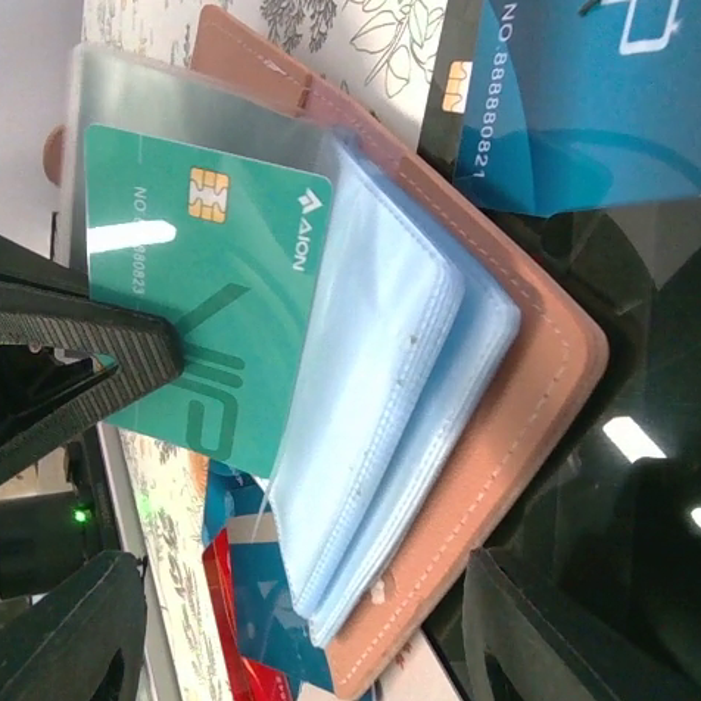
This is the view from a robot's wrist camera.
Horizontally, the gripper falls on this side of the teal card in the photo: right
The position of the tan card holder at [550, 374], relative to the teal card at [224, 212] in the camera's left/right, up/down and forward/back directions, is 5.2 centimeters to the right, 3.3 centimeters down and 4.5 centimeters back.
